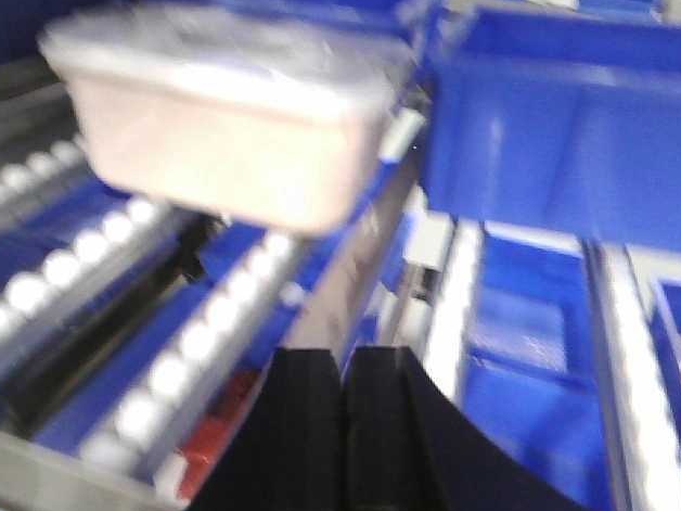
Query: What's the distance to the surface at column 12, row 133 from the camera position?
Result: It's 0.684 m away.
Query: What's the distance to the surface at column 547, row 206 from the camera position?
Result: It's 0.546 m away.
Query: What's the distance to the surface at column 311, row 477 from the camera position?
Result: It's 0.076 m away.
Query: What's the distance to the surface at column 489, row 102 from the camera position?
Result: It's 0.498 m away.
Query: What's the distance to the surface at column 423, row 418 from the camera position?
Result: It's 0.089 m away.
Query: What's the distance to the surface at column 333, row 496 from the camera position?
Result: It's 0.073 m away.
